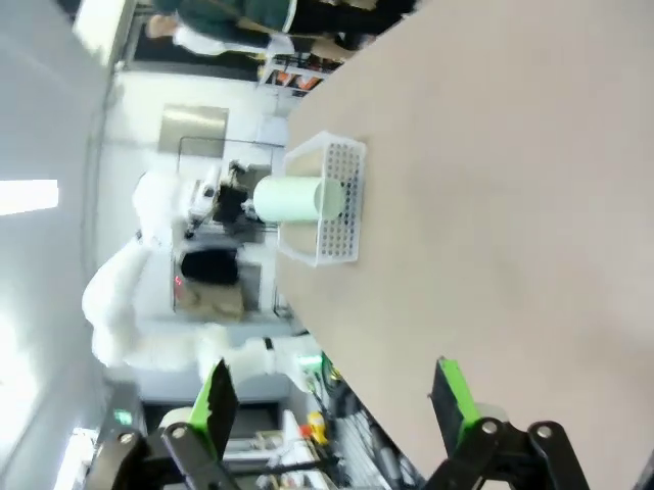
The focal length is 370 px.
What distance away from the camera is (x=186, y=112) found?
371.1 cm

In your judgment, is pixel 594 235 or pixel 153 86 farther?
pixel 153 86

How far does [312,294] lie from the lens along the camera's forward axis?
33.01 inches

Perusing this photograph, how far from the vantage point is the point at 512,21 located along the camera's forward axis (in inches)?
10.75

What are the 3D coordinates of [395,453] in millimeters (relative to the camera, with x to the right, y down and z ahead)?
(138, 404, 689)

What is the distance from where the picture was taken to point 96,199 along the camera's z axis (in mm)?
3458

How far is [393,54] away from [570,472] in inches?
22.18

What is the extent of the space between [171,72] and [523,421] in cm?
447.7

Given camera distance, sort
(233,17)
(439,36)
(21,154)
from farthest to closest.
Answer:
(21,154) > (233,17) > (439,36)

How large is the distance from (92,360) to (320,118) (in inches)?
156.65

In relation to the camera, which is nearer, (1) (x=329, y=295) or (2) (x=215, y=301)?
(1) (x=329, y=295)

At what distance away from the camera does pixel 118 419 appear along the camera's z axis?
12.228 feet

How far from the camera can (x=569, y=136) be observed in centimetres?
23.2

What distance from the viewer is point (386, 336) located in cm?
50.3

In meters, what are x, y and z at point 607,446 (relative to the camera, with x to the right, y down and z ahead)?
(0.195, 0.131, 0.181)

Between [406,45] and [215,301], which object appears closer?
[406,45]

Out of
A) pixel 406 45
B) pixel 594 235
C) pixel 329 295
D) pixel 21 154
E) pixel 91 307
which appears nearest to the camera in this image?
pixel 594 235

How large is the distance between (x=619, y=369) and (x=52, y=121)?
333.9cm

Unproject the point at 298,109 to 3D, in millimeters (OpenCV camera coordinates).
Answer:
(-90, -442, 1039)

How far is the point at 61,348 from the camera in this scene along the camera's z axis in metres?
2.637

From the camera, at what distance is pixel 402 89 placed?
0.477 metres

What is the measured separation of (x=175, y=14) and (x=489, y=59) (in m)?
1.887

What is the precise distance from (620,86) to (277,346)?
1.067 metres
